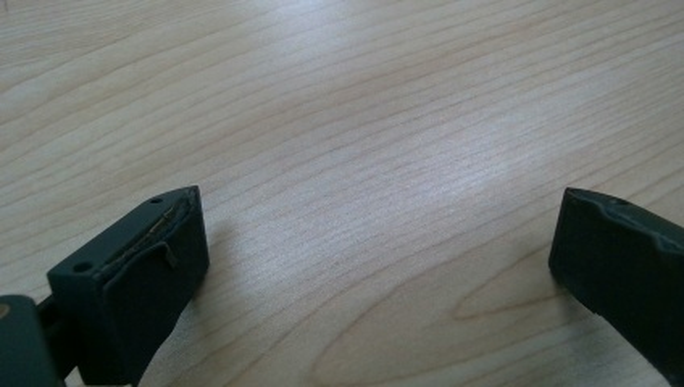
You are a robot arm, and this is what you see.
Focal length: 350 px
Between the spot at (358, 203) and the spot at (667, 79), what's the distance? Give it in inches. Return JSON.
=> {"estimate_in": 4.6}
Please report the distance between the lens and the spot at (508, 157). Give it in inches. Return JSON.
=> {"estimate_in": 4.3}
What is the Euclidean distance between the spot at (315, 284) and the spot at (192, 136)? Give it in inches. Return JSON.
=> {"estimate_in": 2.4}
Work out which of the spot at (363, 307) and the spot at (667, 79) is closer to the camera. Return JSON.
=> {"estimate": "spot at (363, 307)"}
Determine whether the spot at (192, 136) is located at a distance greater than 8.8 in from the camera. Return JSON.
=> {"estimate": false}
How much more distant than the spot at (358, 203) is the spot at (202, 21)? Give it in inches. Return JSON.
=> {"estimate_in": 1.2}
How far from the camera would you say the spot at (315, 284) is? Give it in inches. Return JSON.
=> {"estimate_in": 3.7}
